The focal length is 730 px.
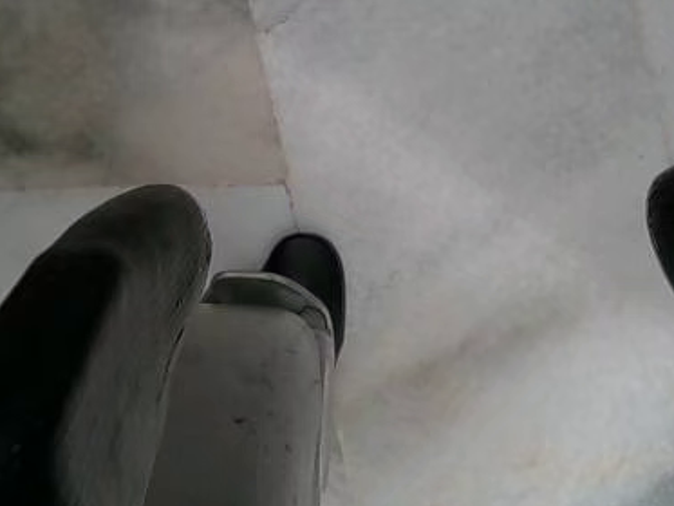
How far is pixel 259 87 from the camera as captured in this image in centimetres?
60.2

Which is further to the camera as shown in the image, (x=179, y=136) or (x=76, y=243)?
(x=179, y=136)

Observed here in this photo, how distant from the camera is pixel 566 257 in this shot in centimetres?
61.9

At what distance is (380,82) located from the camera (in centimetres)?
60.1

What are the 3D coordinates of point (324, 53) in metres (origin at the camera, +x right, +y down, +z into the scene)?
(-0.011, -0.168, 0.598)

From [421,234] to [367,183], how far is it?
62 mm

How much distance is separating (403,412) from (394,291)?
0.339 feet

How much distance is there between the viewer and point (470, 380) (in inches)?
24.86

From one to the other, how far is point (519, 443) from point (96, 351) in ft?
2.028

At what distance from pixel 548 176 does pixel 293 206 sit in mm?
215

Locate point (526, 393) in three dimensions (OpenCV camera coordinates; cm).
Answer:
(15.9, 11.7, 63.3)

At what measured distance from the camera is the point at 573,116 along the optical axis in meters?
0.605

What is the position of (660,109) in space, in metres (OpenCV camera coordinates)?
(0.270, -0.120, 0.605)

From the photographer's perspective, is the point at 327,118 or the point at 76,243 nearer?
the point at 76,243

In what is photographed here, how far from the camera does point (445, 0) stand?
59.3 centimetres

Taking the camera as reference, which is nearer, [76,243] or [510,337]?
[76,243]

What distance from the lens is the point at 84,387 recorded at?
0.063 m

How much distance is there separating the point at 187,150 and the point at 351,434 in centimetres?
27.8

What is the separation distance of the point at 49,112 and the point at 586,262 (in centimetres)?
47.2

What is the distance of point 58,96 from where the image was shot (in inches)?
23.77

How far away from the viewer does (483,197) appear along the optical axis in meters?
0.613
